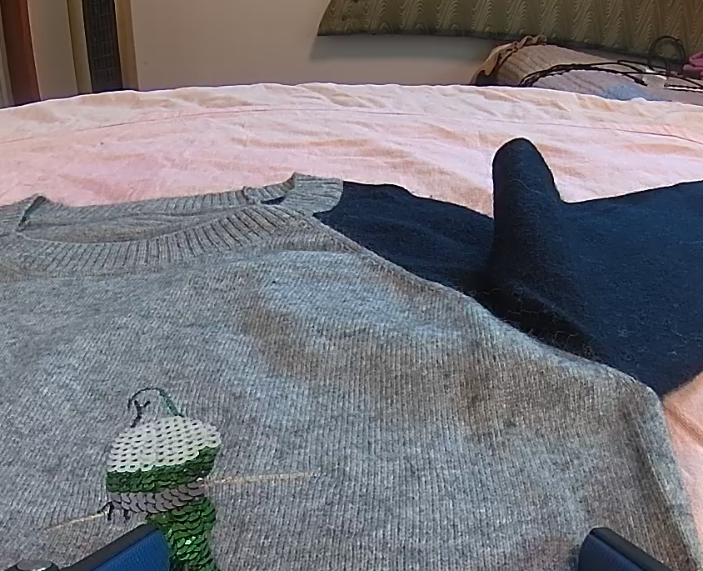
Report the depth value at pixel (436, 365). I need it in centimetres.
approximately 17.2 centimetres

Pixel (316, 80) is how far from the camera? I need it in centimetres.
approximately 128.3 centimetres

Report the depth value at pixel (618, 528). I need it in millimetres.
approximately 122 millimetres

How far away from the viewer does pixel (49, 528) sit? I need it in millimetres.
approximately 126 millimetres

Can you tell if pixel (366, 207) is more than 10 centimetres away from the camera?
yes

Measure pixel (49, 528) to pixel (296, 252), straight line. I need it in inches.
approximately 5.4 inches

